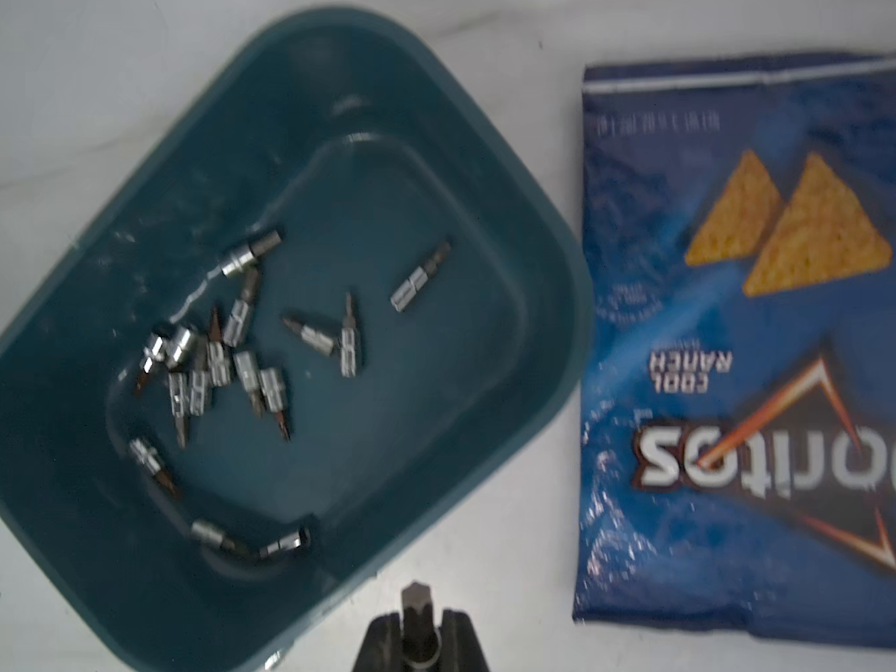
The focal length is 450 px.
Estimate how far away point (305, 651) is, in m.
0.249
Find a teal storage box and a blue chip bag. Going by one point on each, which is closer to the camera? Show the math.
Teal storage box: pixel (337, 143), depth: about 21.0 cm
Blue chip bag: pixel (806, 193), depth: about 18.4 cm
Comparison: 18.4 < 21.0
Closer: blue chip bag
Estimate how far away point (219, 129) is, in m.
0.164
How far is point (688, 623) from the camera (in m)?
0.211
